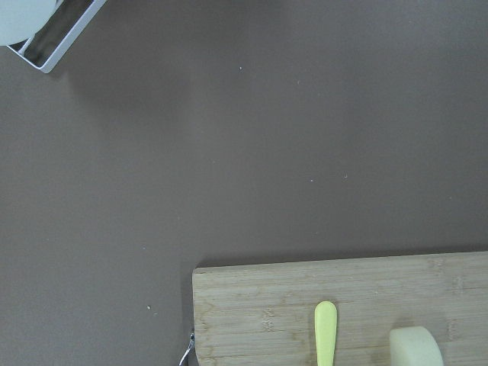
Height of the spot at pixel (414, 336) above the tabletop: 4 centimetres.
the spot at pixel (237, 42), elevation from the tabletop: 0 centimetres.
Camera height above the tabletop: 36 centimetres.
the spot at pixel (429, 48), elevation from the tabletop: 0 centimetres.
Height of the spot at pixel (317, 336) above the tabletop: 2 centimetres.
